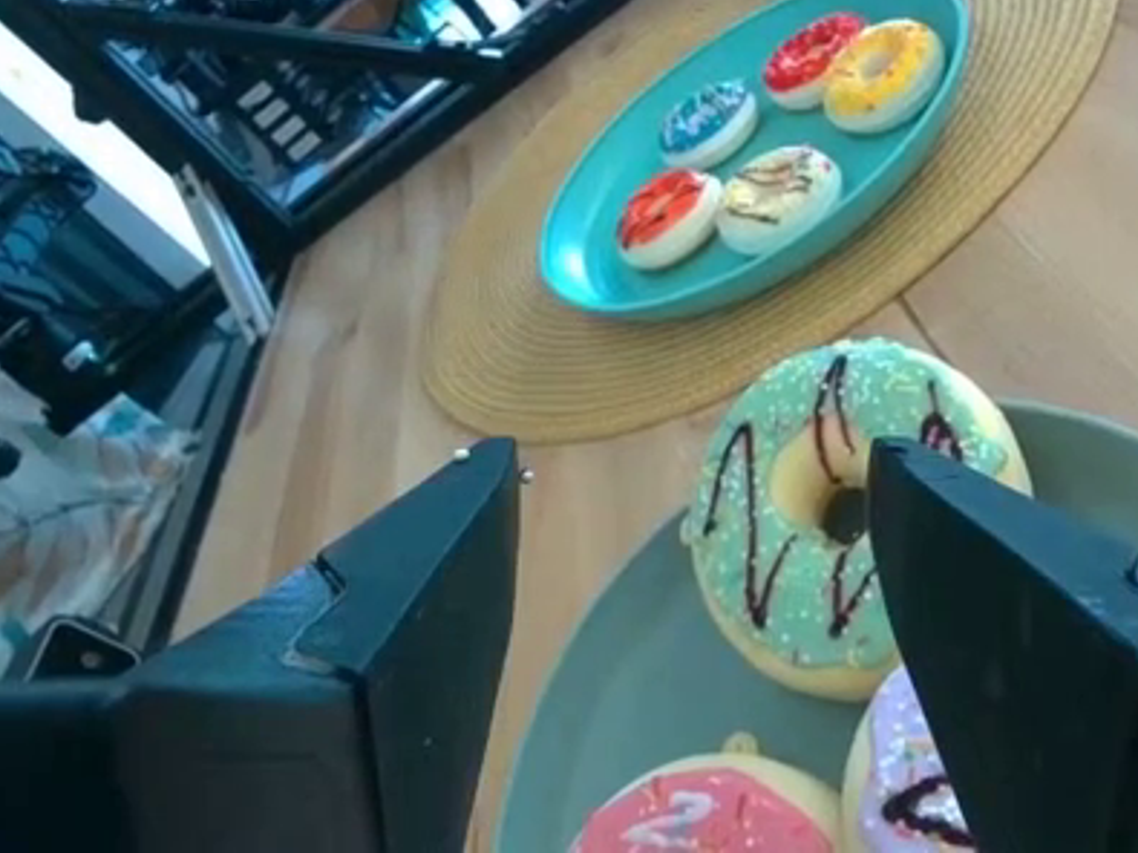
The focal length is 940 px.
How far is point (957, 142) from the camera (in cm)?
33.5
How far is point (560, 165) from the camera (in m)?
0.554
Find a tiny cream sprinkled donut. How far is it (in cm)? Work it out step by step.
Pixel: (888, 64)
Edge pixels: (836, 124), (931, 28)
Size in the image = √((931 − 836)² + (124 − 28)²) = 135 px
Physical size ≈ 4.8 cm
Depth = focal length × physical size ÷ size in the image = 940 × 4.8 ÷ 135 = 33.4 cm
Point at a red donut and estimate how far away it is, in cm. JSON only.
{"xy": [796, 64], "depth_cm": 40.5}
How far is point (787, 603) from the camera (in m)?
0.206
